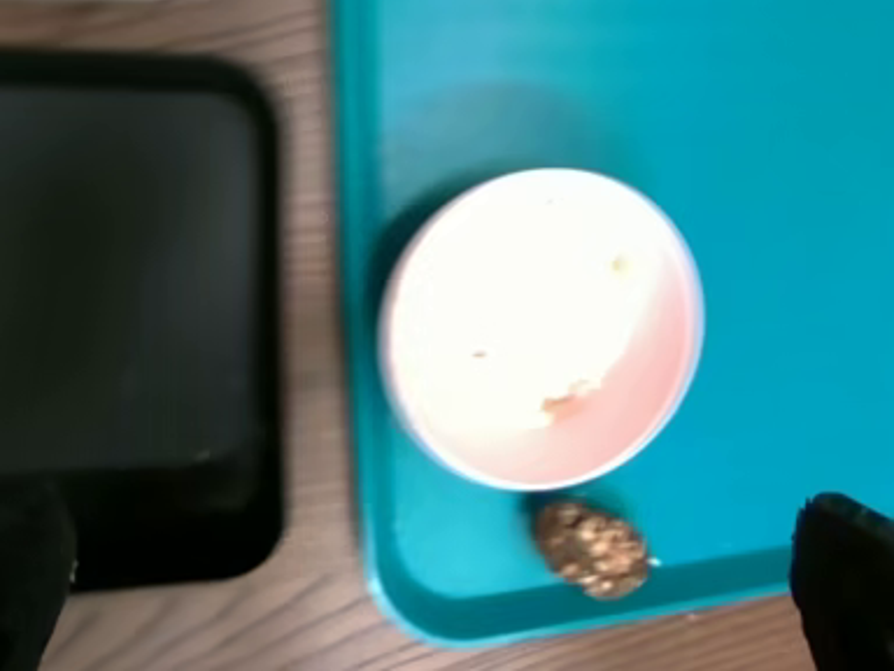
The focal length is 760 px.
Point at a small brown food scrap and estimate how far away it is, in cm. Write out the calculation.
Position in the image: (590, 544)
Edge pixels: (573, 584), (607, 515)
Size in pixels = √((607 - 573)² + (584 - 515)²) = 77 px
Actual size ≈ 3.2 cm
Depth = focal length × actual size / size in pixels = 760 × 3.2 / 77 = 31.6 cm
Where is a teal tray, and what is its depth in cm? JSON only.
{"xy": [683, 10], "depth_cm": 32.2}
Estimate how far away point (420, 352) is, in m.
0.296
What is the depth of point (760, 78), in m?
0.335
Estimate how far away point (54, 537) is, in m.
0.092
